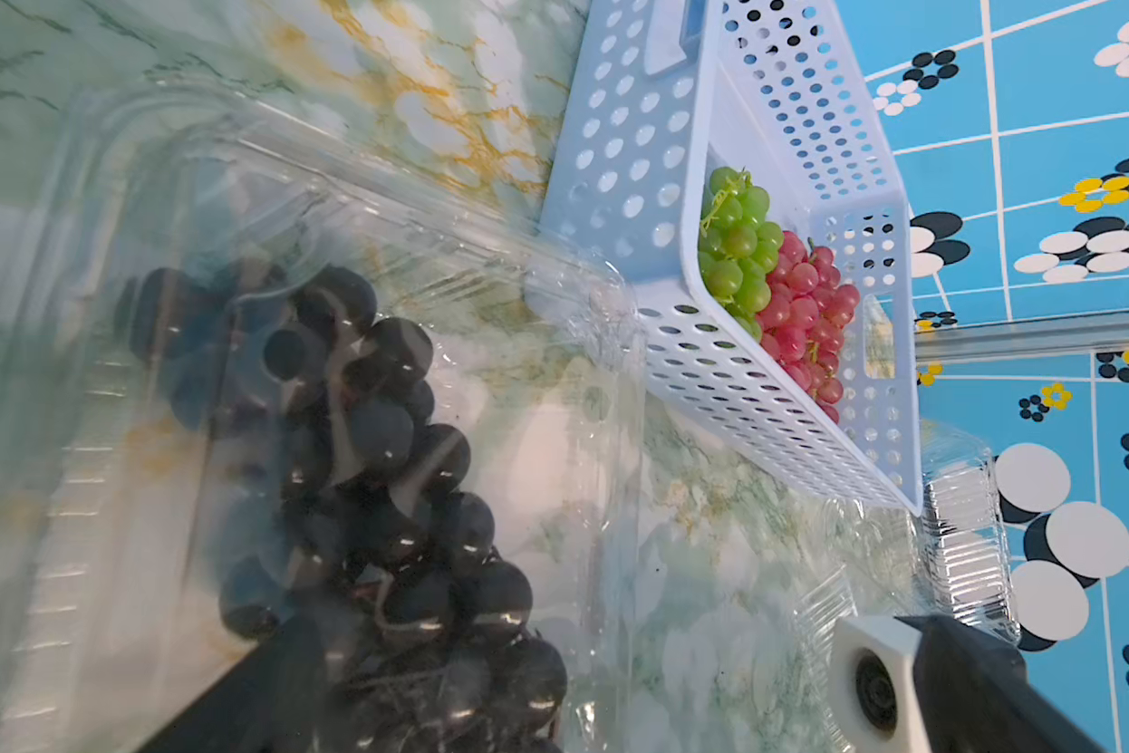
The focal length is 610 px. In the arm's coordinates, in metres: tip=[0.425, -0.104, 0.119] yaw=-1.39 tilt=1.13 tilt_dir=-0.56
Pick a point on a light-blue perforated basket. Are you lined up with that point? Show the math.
Light-blue perforated basket: pixel (631, 170)
Going straight down, the gripper lands at: (345, 601)
Error right in the image ~ 0.087 m
Error up in the image ~ 0.126 m
Image right, in the arm's axes = (cos(yaw), sin(yaw)) = (cos(-1.39), sin(-1.39)) = (0.180, -0.984)
Image up, in the arm's axes = (-sin(yaw), cos(yaw)) = (0.984, 0.180)
Move = error right * image right + error up * image up = 0.087 * (0.180, -0.984) + 0.126 * (0.984, 0.180) = (0.140, -0.063) m
New position = tip + move = (0.425, -0.104) + (0.140, -0.063) = (0.565, -0.167) m
Length of the move = sqrt(0.140**2 + (-0.063)**2) = 0.154 m
Lined up (within 0.02 m)? 0.154 >= 0.02, so no
